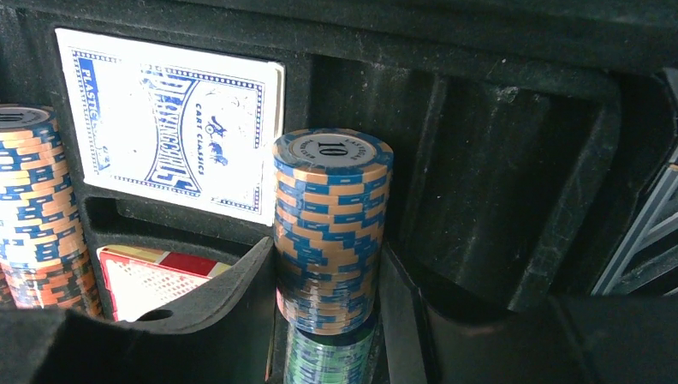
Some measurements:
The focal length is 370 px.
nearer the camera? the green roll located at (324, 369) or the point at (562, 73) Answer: point at (562, 73)
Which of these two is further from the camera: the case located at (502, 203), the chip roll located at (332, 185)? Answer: case
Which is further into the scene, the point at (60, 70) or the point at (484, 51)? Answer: point at (60, 70)
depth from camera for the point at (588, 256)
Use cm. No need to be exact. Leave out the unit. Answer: 12
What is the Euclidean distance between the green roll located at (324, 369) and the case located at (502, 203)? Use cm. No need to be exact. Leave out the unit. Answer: 10
